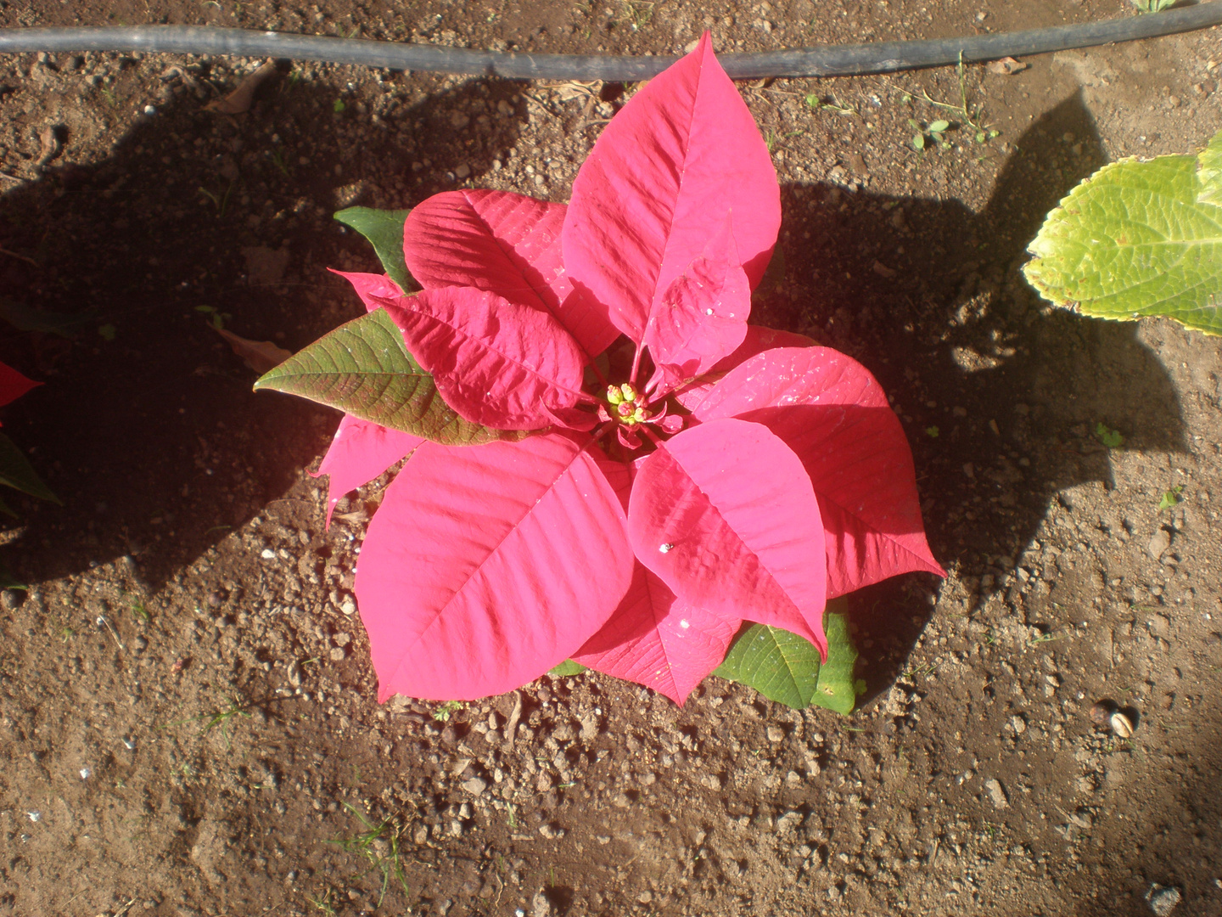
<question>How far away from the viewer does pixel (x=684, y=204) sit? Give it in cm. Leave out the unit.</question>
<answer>33.2</answer>
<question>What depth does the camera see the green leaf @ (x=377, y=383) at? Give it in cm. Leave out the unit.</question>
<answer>31.3</answer>
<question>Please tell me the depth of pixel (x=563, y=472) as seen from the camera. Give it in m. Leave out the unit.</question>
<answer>0.326</answer>
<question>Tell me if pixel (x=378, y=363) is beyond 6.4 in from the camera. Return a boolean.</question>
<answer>true</answer>
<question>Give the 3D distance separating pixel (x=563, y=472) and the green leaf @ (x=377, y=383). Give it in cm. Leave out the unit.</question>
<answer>7.7</answer>
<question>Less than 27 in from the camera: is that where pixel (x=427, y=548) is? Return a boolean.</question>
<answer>true</answer>
